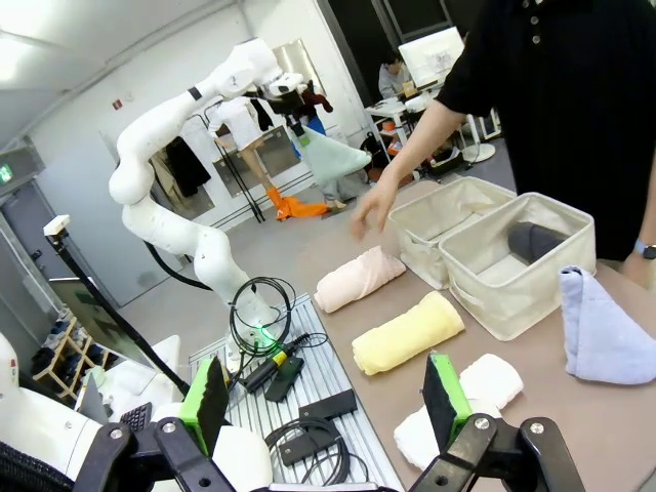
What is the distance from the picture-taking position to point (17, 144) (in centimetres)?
301.0

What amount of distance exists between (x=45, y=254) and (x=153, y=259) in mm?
1443

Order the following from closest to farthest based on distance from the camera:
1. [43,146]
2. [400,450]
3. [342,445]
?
[400,450], [342,445], [43,146]

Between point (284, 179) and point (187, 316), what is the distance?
6.782 ft

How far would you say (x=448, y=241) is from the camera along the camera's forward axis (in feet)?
2.517

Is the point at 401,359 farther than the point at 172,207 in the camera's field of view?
No

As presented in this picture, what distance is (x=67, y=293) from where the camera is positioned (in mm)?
1084

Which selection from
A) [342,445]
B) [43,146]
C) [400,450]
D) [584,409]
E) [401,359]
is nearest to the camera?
[584,409]

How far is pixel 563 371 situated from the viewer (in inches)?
20.85

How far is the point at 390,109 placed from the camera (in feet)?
11.316

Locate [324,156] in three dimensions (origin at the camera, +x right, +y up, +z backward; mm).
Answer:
(-14, 296, -1101)

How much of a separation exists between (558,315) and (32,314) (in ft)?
11.344

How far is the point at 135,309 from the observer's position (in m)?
3.854

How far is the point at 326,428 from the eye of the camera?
31.62 inches

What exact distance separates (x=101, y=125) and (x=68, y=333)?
7.820 feet

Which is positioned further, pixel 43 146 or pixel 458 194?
pixel 43 146

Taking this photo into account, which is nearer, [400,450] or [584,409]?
[584,409]

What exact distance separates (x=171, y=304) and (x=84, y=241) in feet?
4.745

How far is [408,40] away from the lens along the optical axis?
174.51 inches

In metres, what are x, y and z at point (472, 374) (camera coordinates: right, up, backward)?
(0.231, -0.195, -0.548)

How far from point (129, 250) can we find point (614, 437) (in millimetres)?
4534

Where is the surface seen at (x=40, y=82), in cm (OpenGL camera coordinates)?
(-257.8, 153.1, -233.8)

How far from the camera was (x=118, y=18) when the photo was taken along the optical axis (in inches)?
89.20
